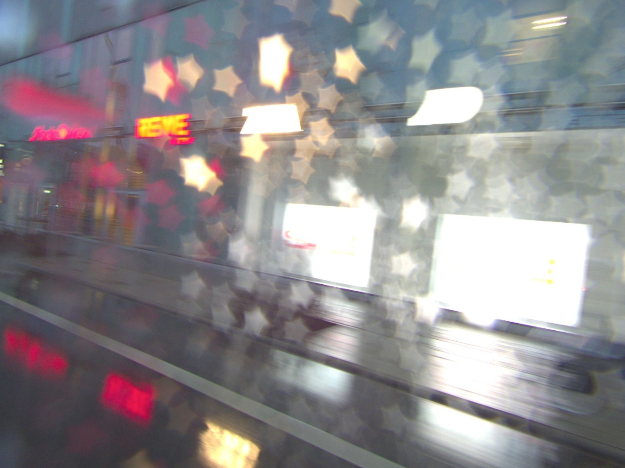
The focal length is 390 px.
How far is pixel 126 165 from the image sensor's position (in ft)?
51.1

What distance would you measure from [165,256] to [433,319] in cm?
985

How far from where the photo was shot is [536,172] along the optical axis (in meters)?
8.17

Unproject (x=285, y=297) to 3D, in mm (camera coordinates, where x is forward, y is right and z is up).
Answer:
(6792, -491, -1094)

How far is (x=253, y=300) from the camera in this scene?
6690 mm

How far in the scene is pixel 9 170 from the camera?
21.6m

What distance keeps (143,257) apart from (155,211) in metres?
2.10

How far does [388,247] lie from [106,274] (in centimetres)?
710

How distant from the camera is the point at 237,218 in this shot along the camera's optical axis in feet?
40.2

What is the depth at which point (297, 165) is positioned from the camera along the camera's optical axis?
6891 millimetres

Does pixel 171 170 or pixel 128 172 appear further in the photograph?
pixel 128 172

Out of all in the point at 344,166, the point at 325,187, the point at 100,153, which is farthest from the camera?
the point at 100,153

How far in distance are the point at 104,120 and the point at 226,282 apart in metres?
11.1

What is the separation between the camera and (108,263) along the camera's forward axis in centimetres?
1149

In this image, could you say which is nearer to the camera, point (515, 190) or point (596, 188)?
point (596, 188)

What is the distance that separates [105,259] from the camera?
39.7 ft

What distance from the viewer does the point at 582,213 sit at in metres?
7.74

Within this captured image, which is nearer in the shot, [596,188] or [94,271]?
[596,188]

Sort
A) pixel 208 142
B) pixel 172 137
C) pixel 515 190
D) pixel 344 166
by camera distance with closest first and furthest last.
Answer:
pixel 344 166, pixel 515 190, pixel 208 142, pixel 172 137

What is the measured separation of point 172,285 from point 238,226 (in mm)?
3644

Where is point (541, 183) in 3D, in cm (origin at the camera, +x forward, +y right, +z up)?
(808, 470, 100)

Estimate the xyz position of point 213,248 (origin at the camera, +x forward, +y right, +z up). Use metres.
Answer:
(17.83, -4.62, -0.65)

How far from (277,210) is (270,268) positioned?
1.93 metres
